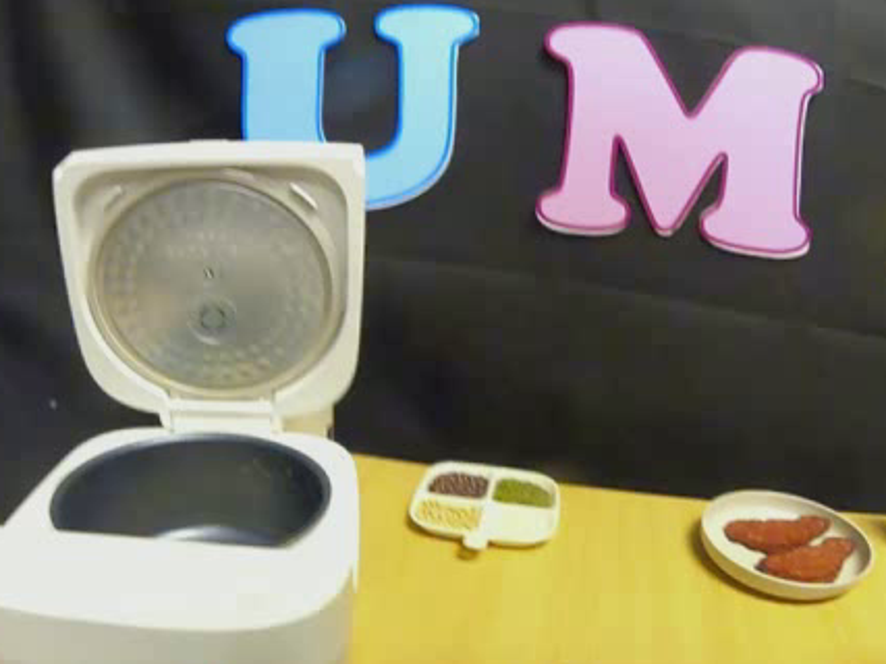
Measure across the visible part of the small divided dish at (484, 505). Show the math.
True size ≈ 16.2 cm
Opposite edges: (414, 498), (558, 517)
Size in pixels = sqrt((558 - 414)^2 + (517 - 498)^2) = 145 px
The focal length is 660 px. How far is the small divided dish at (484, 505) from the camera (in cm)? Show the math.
Distance = focal length * true size / size in pixels = 660 * 16.2 / 145 = 73.7 cm
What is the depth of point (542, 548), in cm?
64.6
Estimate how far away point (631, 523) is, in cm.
69.4
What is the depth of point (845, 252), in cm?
66.2
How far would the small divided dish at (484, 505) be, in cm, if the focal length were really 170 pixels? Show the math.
Distance = focal length * true size / size in pixels = 170 * 16.2 / 145 = 19.0 cm
